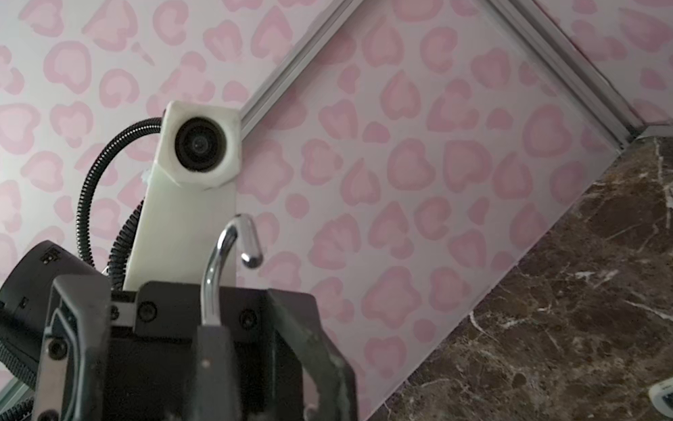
State how much farther from the camera the spot at pixel <506, 214> is than the black padlock at <218, 405>. [centimeters]
67.5
Camera-to-spot at pixel <138, 13> range (centimeters)?
58.5
What depth would a depth sensor at the camera report for the spot at pixel <299, 149> (centimeters)?
67.4
How far off is the spot at pixel <607, 4> from whoever took this picture (centimeters)?
61.5
Between the black padlock at <218, 405> and the spot at pixel <138, 13>, how far is it (centimeters)?
63.4
camera to the spot at pixel <283, 57> distance pls
[centimeters]
64.3
Does the spot at pixel <602, 101> lie farther from the camera than the spot at pixel <526, 338>? (Y/N)
Y
